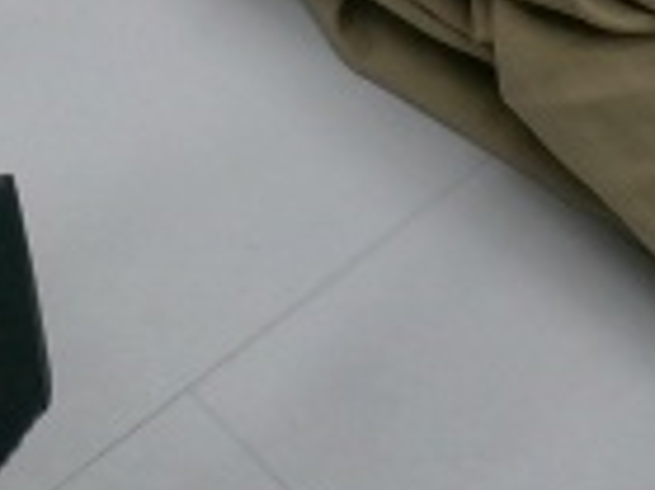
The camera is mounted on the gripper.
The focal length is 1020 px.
Q: Can you tell if the surface at column 115, row 280 is more than 0.11 m away from the camera? Reply YES or NO.
A: YES.
Q: Give the 3D distance separating the surface at column 280, row 124 and the surface at column 459, row 426.
A: 0.097 m.
Q: The surface at column 388, row 303 vs the surface at column 7, row 299, which is nearer the lens?
A: The surface at column 7, row 299.
Q: Would the surface at column 280, row 124 be farther from the viewpoint than the surface at column 563, row 87? Reply YES or NO.
A: YES.
